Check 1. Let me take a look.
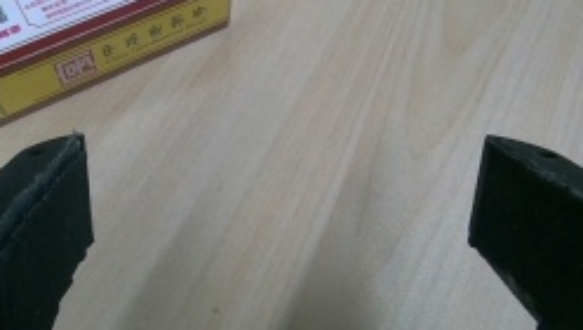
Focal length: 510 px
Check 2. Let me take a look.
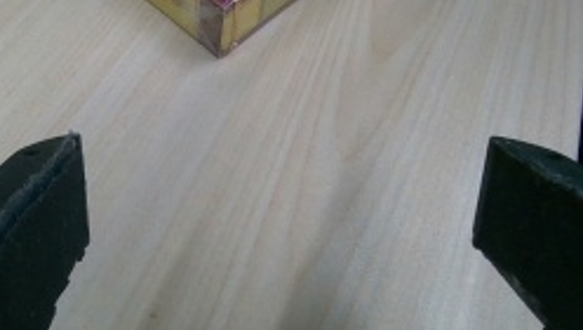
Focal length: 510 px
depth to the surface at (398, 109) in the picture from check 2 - 170mm
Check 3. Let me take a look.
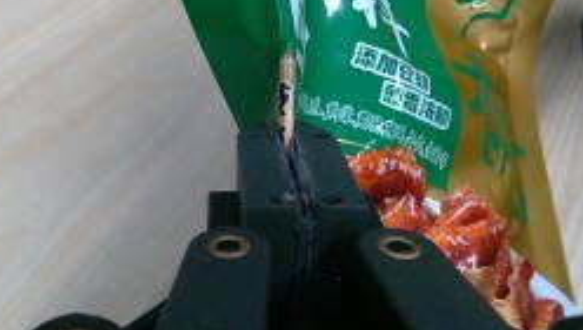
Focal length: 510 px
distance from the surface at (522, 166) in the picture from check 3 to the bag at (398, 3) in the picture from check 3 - 73mm
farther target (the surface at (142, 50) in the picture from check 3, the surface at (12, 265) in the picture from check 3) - the surface at (142, 50) in the picture from check 3
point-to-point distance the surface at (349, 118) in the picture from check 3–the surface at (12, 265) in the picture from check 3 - 126mm
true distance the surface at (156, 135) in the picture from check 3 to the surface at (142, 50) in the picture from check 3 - 50mm
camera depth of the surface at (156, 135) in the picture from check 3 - 212mm
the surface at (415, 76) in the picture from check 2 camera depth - 177mm
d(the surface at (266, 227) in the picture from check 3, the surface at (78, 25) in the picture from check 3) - 200mm
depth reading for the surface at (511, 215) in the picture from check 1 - 87mm
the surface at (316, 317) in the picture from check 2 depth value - 136mm
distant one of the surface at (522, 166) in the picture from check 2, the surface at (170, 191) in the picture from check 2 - the surface at (170, 191) in the picture from check 2
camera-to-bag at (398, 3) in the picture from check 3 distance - 150mm
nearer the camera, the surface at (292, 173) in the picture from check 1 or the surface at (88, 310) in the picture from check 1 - the surface at (88, 310) in the picture from check 1
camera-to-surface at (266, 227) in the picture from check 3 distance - 80mm
